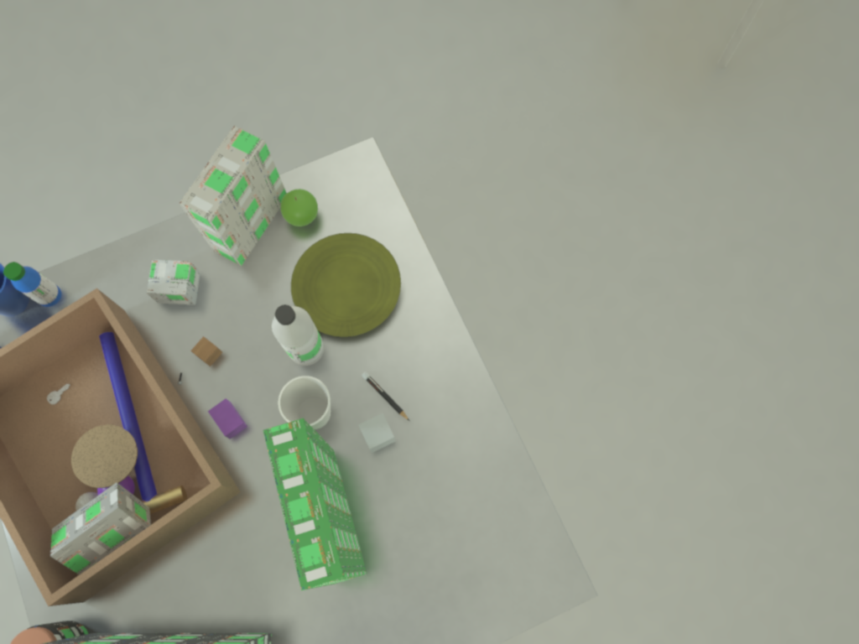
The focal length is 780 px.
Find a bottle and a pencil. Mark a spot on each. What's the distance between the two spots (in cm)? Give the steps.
Bottle: at (298, 334), depth ≈ 123.1 cm
Pencil: at (384, 395), depth ≈ 134.7 cm
Difference across the image ≈ 16.8 cm
Depth difference = 134.7 − 123.1 = 11.6 cm
Distance = √(difference across the image² + depth difference²) = √(16.8² + 11.6²) = 20.4 cm
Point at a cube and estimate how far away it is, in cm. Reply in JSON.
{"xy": [206, 351], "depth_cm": 135.0}
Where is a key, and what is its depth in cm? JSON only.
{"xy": [57, 395], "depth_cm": 135.9}
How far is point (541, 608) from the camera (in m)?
1.249
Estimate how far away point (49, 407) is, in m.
1.356
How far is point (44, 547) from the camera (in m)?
1.227
